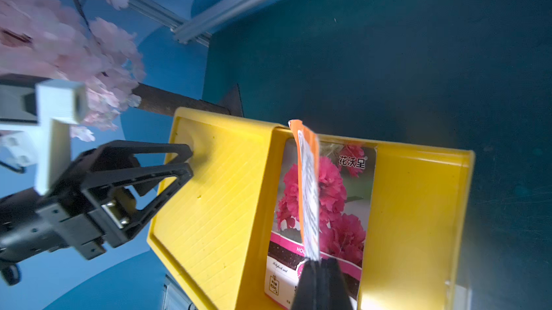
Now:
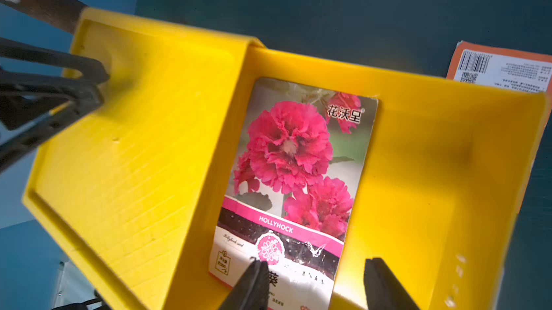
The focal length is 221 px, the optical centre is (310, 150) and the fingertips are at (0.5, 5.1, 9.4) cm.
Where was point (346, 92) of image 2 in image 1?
[351, 144]
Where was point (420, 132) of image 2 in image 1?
[411, 177]
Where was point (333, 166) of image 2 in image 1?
[348, 204]
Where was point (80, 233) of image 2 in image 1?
[181, 263]
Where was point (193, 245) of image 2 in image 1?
[250, 270]
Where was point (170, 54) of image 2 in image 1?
[227, 137]
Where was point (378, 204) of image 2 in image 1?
[385, 235]
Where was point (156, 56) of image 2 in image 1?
[220, 139]
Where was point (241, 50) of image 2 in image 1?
[269, 134]
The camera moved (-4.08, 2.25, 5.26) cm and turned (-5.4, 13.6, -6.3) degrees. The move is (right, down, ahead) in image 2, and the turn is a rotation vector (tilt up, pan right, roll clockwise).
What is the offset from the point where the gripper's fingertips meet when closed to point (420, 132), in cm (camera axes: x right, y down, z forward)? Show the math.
Match in image 1: (411, 177)
Lens distortion: small
Without the rotation = (411, 177) rotated by (5.4, -13.6, 6.3) degrees = (350, 162)
Shift in x = 350 − 420 = -70 px
Pixels from centre = 350 − 310 = 40 px
Depth = (focal length × move right − pixels from centre × move ahead) / shift = (221 × (-4.08) − 40 × 5.26) / (-70) = (-901.68 − 210.4) / (-70) = -1112.08 / (-70) = 15.9 cm
Right of the camera = (x − centre x) × depth / focal length = (420 − 310) × 15.9 / 221 = 7.9 cm
Down from the camera = (y − centre y) × depth / focal length = (132 − 150) × 15.9 / 221 = -1.3 cm
Offset = (right, down, depth) − fingertips = (7.9, -1.3, 15.9) − (0.5, 5.1, 9.4) = (7.4, -6.4, 6.5) cm
Would closing now pinch that exact spot? no
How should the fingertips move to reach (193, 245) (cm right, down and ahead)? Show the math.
Match in image 1: (250, 270)
Lens distortion: small, but non-square pixels can throw off triangulation
Depth ≈ 14.7 cm
Right of the camera ≈ -7.9 cm
Down from the camera ≈ 5.9 cm
Offset = (right, down, depth) − fingertips = (-7.9, 5.9, 14.7) − (0.5, 5.1, 9.4) = (-8.4, 0.8, 5.3) cm
Would closing now pinch that exact spot? no
